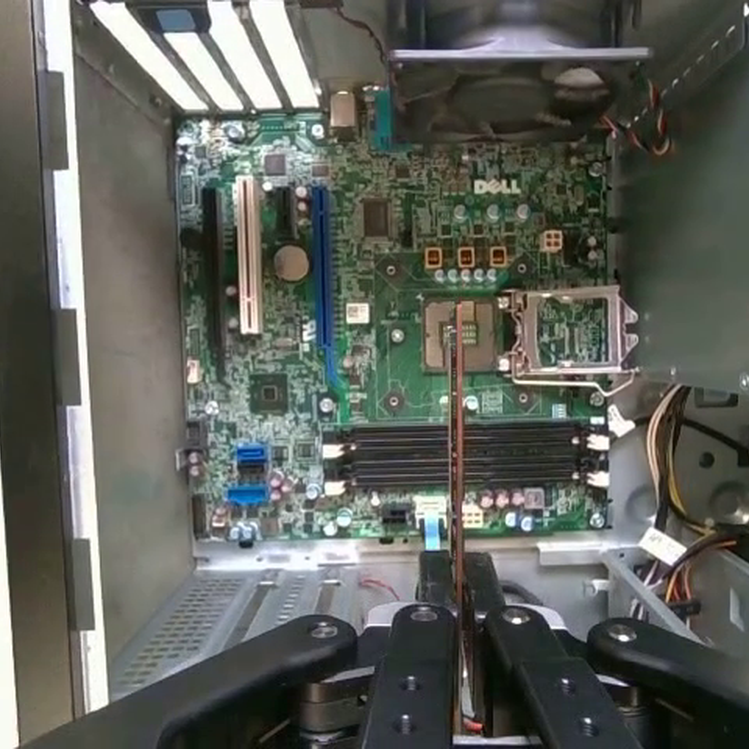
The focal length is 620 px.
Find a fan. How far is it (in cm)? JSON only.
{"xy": [496, 69], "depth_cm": 22.4}
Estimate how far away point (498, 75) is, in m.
0.229
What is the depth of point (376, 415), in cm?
35.8
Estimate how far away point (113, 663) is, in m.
0.261
